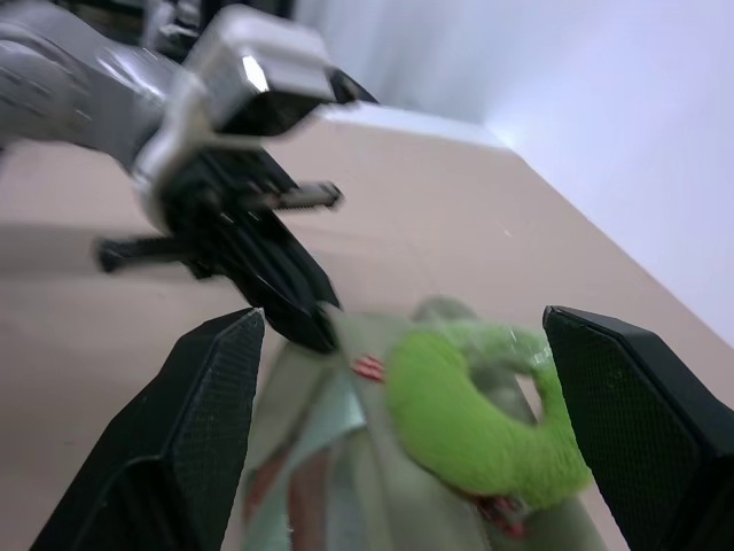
From the viewpoint of this photo, the keychain near 470,412 is 5.5 inches away.
Depth comparison of point 512,479 and point 375,357: the farther is point 375,357.
The camera sees point 575,344 at a depth of 3.6 inches.
The range from the camera to point 429,393 is 5.7 inches.
Weighing point 418,406 against point 68,55 for camera distance, the nearer is point 418,406.
Measured in 3D, the distance from point 512,479 to the keychain near 470,412 is 0.8 inches.
Point 700,264 has a depth from the camera of 22.3 inches.
Straight-line distance, point 418,406 to point 375,357: 1.0 inches.
